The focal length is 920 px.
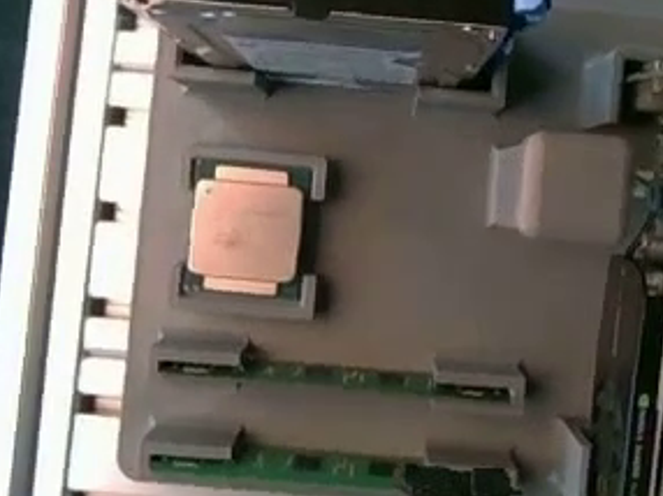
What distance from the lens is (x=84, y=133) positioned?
391mm

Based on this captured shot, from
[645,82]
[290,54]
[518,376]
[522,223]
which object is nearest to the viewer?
[522,223]

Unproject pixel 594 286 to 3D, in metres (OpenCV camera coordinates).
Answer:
(0.109, 0.016, 0.373)

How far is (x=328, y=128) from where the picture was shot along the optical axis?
0.376m

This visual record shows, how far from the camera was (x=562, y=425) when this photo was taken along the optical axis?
0.371m

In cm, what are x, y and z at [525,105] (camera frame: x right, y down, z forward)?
(8.0, -5.9, 37.0)

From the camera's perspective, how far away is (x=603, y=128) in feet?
1.166

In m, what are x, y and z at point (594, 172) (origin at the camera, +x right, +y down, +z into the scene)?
(0.069, -0.020, 0.235)

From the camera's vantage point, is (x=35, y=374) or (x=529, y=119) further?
(x=35, y=374)

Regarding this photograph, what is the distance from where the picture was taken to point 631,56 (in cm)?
33.1

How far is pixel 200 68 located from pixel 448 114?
10.3 cm

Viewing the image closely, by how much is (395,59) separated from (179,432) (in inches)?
7.09

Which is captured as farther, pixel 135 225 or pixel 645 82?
pixel 135 225

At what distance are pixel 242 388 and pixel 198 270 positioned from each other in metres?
0.054

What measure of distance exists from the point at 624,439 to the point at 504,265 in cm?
9.3

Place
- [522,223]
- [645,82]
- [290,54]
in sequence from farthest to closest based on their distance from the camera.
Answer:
1. [645,82]
2. [290,54]
3. [522,223]

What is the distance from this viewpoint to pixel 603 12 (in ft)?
1.222

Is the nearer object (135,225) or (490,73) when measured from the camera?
(490,73)

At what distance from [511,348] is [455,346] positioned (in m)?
0.023

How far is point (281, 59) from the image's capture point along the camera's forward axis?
31.0cm

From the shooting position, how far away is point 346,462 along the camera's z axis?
0.376 meters

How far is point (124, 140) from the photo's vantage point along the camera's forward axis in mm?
390

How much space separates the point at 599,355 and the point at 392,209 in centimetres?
10.0
